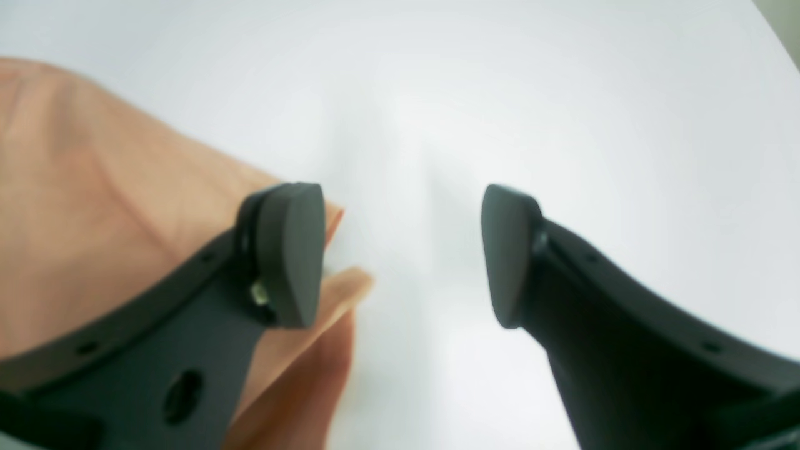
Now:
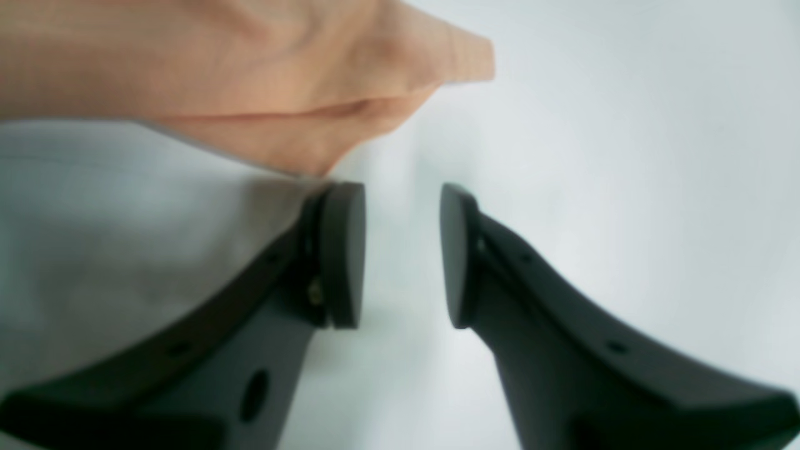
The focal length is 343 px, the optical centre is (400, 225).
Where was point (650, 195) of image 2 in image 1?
out of view
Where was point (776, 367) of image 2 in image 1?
out of view
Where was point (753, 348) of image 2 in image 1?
out of view
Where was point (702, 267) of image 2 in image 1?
out of view
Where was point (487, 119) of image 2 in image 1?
out of view
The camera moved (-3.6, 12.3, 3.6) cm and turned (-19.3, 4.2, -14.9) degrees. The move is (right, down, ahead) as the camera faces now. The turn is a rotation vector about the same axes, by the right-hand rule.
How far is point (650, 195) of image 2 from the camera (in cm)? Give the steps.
Same point in image 1: out of view, so can't triangulate
Depth: about 20.6 cm
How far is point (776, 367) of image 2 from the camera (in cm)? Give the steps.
Same point in image 1: out of view, so can't triangulate
Depth: about 23.0 cm
